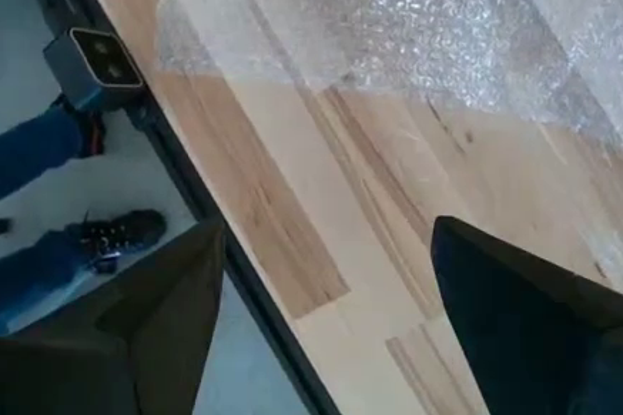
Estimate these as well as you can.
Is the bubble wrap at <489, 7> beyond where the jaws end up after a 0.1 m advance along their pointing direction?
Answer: Yes
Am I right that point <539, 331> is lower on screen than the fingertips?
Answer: Yes
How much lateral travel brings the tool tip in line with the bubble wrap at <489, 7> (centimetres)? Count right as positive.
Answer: 10.0
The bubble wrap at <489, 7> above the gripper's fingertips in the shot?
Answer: Yes
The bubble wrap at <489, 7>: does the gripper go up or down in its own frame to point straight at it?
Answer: up
